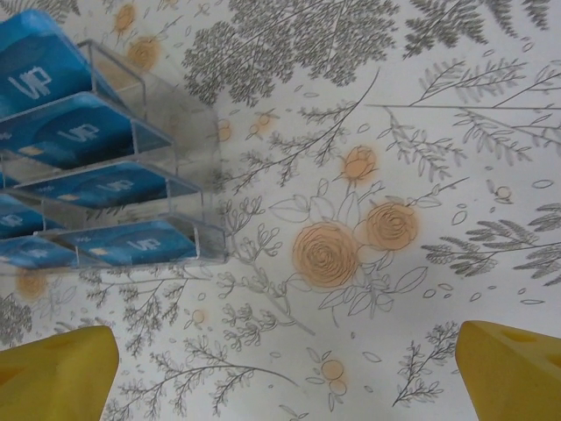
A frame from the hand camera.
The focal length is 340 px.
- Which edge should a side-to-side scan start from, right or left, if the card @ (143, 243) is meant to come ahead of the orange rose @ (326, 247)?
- Left.
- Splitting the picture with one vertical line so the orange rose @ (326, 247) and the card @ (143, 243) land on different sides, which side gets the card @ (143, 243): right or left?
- Left.
